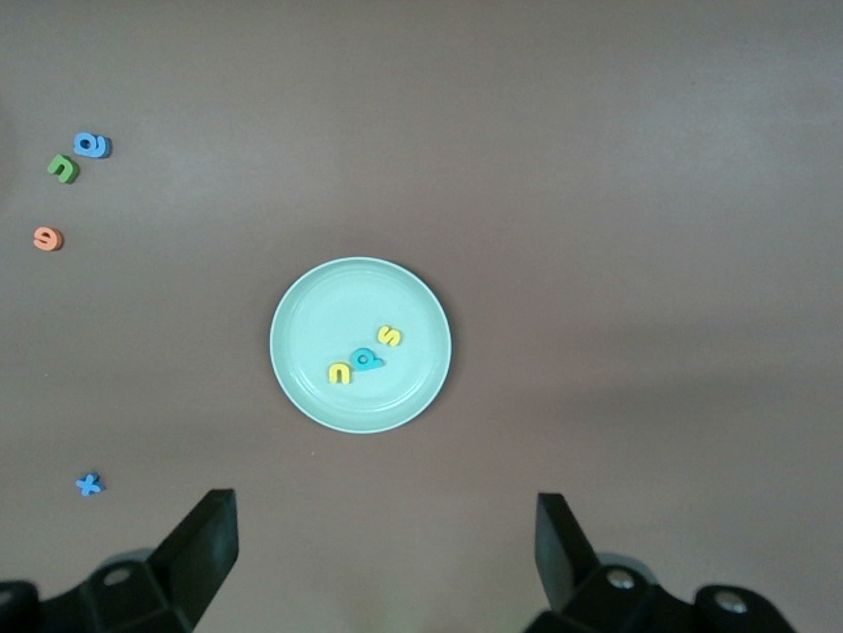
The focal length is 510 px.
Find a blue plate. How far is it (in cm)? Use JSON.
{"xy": [332, 313], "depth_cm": 57.4}
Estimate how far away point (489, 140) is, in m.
0.54
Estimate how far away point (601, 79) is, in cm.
52.7
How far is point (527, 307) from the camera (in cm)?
57.4
